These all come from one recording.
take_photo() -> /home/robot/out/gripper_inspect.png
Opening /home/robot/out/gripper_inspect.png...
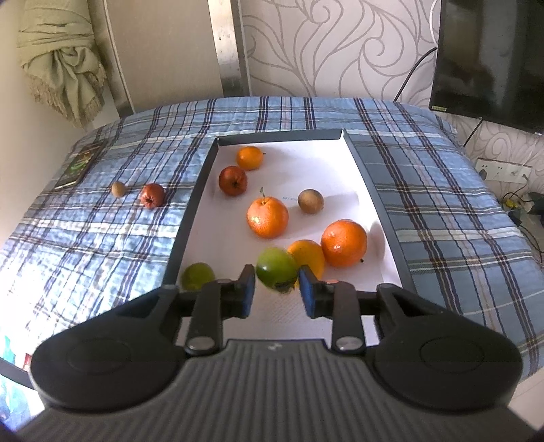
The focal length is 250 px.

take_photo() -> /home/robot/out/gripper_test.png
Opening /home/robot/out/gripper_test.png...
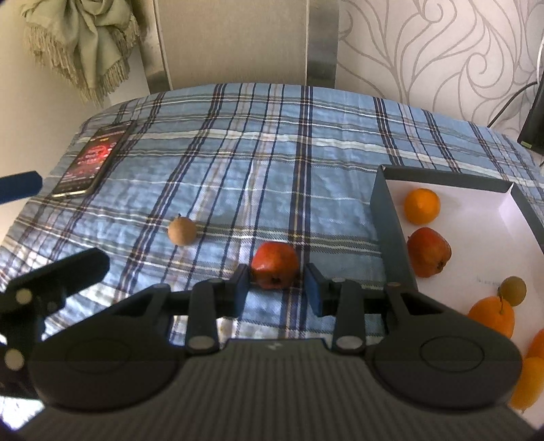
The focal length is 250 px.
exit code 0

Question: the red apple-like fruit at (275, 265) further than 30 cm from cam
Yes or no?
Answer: No

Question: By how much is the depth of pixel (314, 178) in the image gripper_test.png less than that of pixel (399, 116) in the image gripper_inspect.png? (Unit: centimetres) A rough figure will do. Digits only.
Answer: 18

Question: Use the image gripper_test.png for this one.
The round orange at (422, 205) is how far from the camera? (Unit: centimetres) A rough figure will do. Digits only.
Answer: 18

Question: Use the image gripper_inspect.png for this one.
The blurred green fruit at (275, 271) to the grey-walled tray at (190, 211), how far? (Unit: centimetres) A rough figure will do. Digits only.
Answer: 13

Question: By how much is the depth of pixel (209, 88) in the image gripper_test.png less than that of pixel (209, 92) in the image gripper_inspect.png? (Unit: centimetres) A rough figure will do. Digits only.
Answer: 23

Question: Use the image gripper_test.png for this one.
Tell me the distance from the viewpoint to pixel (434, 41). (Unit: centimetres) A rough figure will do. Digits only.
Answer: 35

